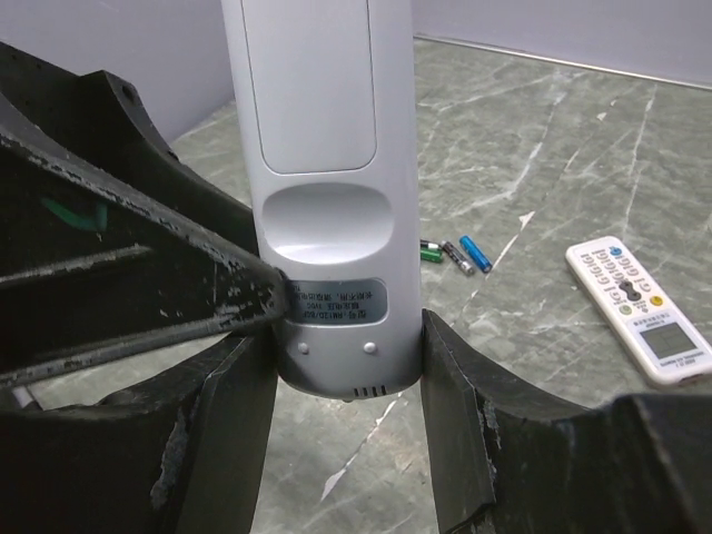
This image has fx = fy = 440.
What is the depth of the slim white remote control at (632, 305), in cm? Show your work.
Actual size ~ 13.0 cm
Opposite edges: (581, 244), (692, 377)
Apparent size = sqrt((692 - 581)**2 + (377 - 244)**2) = 173 px
Depth = focal length * actual size / apparent size = 440 * 13.0 / 173 = 33.1 cm
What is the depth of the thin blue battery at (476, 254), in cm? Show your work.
Actual size ~ 4.3 cm
Opposite edges: (462, 237), (490, 271)
Apparent size = sqrt((490 - 462)**2 + (271 - 237)**2) = 44 px
Depth = focal length * actual size / apparent size = 440 * 4.3 / 44 = 43.0 cm
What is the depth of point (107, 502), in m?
0.05
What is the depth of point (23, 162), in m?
0.10
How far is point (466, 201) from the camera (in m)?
0.47
